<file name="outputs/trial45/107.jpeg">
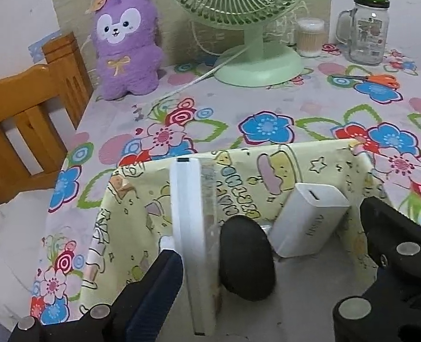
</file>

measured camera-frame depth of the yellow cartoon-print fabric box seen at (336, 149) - 20.1 cm
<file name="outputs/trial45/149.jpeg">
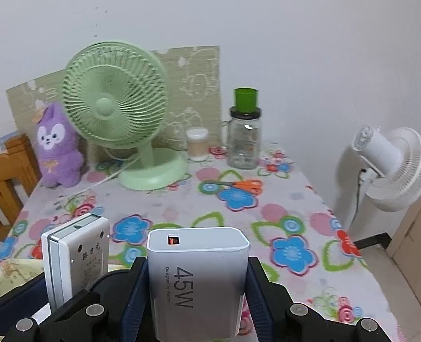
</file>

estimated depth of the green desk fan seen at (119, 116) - 39.5 cm
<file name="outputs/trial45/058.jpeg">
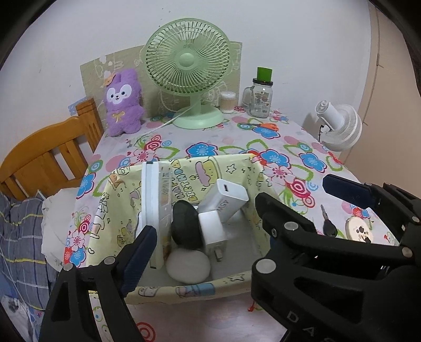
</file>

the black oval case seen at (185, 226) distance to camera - 19.6 cm
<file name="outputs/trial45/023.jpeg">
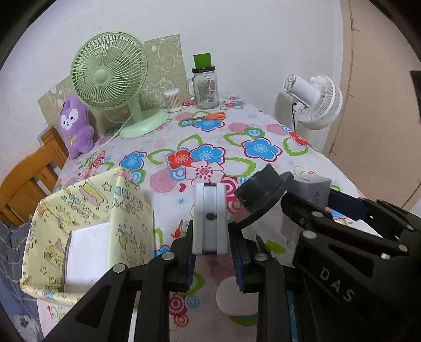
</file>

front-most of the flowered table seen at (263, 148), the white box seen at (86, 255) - the white box
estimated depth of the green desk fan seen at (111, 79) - 25.6 cm
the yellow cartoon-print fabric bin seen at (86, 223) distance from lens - 20.5 cm
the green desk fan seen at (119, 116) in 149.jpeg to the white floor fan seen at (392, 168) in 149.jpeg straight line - 74.6 cm
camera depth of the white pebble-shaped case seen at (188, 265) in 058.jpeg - 17.2 cm
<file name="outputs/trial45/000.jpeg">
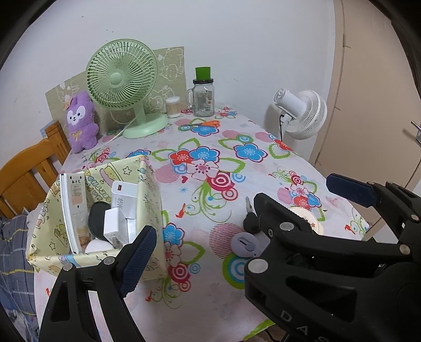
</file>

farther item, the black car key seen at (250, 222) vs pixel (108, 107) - pixel (108, 107)
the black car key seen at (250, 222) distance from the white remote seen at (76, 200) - 27.3 cm
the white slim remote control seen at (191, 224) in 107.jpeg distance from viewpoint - 17.2 cm
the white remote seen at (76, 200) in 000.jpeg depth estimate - 17.9 cm
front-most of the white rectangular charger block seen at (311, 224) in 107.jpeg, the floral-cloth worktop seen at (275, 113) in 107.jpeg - the white rectangular charger block
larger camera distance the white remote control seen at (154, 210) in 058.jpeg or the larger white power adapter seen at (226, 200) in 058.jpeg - the larger white power adapter
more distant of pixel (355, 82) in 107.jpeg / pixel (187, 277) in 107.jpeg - pixel (355, 82) in 107.jpeg
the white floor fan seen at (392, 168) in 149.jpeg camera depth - 59.7 cm
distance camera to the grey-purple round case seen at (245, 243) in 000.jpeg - 21.4 cm
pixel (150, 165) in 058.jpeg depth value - 15.3 cm
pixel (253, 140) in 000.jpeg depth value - 43.0 cm
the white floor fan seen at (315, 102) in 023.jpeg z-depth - 54.2 cm
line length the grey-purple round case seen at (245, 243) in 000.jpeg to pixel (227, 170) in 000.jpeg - 17.0 cm
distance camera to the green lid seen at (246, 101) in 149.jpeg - 50.9 cm
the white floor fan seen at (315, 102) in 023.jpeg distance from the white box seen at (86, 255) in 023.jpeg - 89.0 cm
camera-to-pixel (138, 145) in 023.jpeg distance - 39.1 cm
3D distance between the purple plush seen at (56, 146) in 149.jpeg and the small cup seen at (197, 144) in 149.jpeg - 35.6 cm
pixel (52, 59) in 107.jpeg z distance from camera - 50.4 cm
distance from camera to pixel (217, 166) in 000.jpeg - 35.0 cm
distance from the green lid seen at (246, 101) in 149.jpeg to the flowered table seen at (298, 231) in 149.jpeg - 28.8 cm
